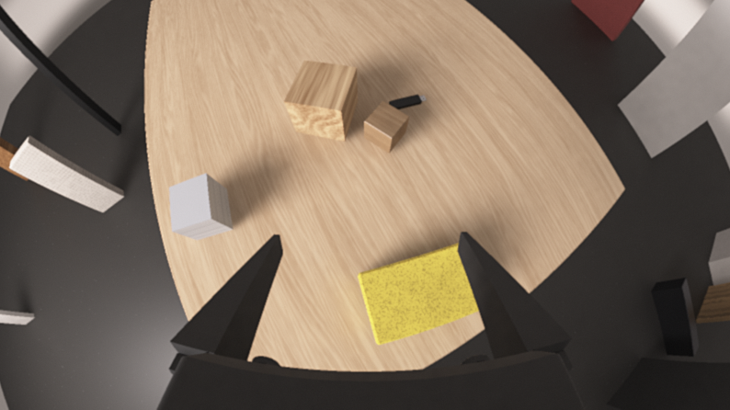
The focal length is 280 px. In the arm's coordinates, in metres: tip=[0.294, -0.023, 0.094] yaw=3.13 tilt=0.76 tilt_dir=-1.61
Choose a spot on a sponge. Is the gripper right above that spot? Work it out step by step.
Sponge: at (416, 294)
Where the gripper would land if lowered vertically: (366, 267)
Error right in the picture ≈ 0.040 m
Error up in the picture ≈ -0.025 m
Picture right, in the arm's axes = (cos(yaw), sin(yaw)) = (cos(3.13), sin(3.13)) = (-1.000, 0.012)
Picture up, in the arm's axes = (-sin(yaw), cos(yaw)) = (-0.012, -1.000)
Move = error right × picture right + error up × picture up = 0.040 × (-1.000, 0.012) + (-0.025) × (-0.012, -1.000) = (-0.040, 0.025) m
New position = tip + move = (0.294, -0.023) + (-0.040, 0.025) = (0.254, 0.002) m
Length of the move = √((-0.040)² + 0.025²) = 0.047 m
Lined up (within 0.02 m)? 0.047 ≥ 0.02, so no
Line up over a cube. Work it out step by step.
Cube: at (323, 99)
Where the gripper would land if lowered vertically: (366, 267)
Error right in the picture ≈ -0.039 m
Error up in the picture ≈ 0.145 m
Picture right, in the arm's axes = (cos(yaw), sin(yaw)) = (cos(3.13), sin(3.13)) = (-1.000, 0.012)
Picture up, in the arm's axes = (-sin(yaw), cos(yaw)) = (-0.012, -1.000)
Move = error right × picture right + error up × picture up = -0.039 × (-1.000, 0.012) + 0.145 × (-0.012, -1.000) = (0.037, -0.145) m
New position = tip + move = (0.294, -0.023) + (0.037, -0.145) = (0.331, -0.168) m
Length of the move = √(0.037² + (-0.145)²) = 0.150 m
Lined up before moving (within 0.02 m)? 0.150 ≥ 0.02, so no
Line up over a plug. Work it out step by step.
Plug: at (407, 101)
Where the gripper would land if lowered vertically: (366, 267)
Error right in the picture ≈ 0.049 m
Error up in the picture ≈ 0.181 m
Picture right, in the arm's axes = (cos(yaw), sin(yaw)) = (cos(3.13), sin(3.13)) = (-1.000, 0.012)
Picture up, in the arm's axes = (-sin(yaw), cos(yaw)) = (-0.012, -1.000)
Move = error right × picture right + error up × picture up = 0.049 × (-1.000, 0.012) + 0.181 × (-0.012, -1.000) = (-0.051, -0.180) m
New position = tip + move = (0.294, -0.023) + (-0.051, -0.180) = (0.243, -0.203) m
Length of the move = √((-0.051)² + (-0.180)²) = 0.187 m
Lined up before moving (within 0.02 m)? 0.187 ≥ 0.02, so no
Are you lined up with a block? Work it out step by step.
Block: at (385, 126)
Where the gripper would land if lowered vertically: (366, 267)
Error right in the picture ≈ 0.020 m
Error up in the picture ≈ 0.129 m
Picture right, in the arm's axes = (cos(yaw), sin(yaw)) = (cos(3.13), sin(3.13)) = (-1.000, 0.012)
Picture up, in the arm's axes = (-sin(yaw), cos(yaw)) = (-0.012, -1.000)
Move = error right × picture right + error up × picture up = 0.020 × (-1.000, 0.012) + 0.129 × (-0.012, -1.000) = (-0.022, -0.129) m
New position = tip + move = (0.294, -0.023) + (-0.022, -0.129) = (0.272, -0.152) m
Length of the move = √((-0.022)² + (-0.129)²) = 0.131 m
Lined up (within 0.02 m)? 0.131 ≥ 0.02, so no
